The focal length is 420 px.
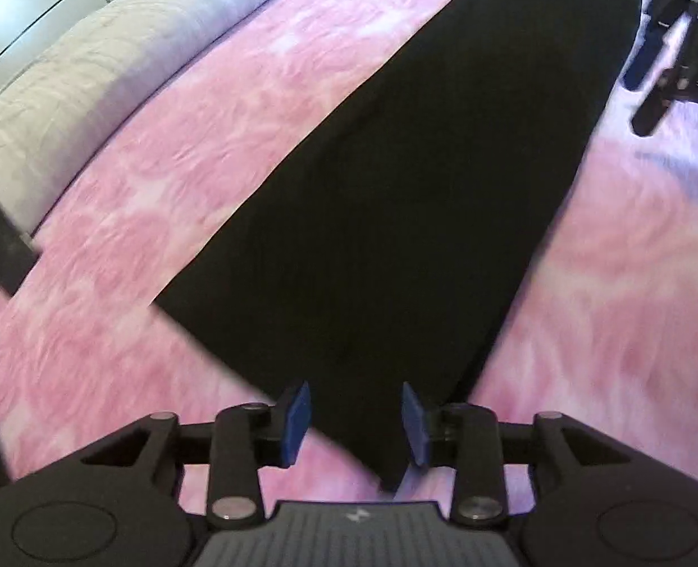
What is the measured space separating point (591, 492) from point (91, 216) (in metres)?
0.50

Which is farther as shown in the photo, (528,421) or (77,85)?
(77,85)

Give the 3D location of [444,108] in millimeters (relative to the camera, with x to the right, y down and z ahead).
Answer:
(74, -138, 306)

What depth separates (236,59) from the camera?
0.51 meters

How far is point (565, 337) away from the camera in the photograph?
192 millimetres

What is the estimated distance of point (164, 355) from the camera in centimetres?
27.1

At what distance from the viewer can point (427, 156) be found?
284 mm

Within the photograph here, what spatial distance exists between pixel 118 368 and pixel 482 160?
30.2cm

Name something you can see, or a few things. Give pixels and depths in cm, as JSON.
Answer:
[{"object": "black garment", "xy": [422, 182], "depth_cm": 27.4}, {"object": "pink bedspread", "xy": [141, 199], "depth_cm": 38.6}, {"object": "white pillow", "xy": [57, 75], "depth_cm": 47.4}]

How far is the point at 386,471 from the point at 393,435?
0.061 feet

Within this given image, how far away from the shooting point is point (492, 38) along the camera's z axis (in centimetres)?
33.8

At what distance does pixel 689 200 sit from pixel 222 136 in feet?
1.33

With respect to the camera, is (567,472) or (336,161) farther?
(336,161)

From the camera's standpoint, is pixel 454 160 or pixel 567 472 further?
pixel 454 160

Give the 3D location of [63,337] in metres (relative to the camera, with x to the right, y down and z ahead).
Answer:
(-0.264, 0.048, 0.323)

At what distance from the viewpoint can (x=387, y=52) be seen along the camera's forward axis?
0.40m

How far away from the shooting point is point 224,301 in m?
0.28

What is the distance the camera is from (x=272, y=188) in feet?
1.04
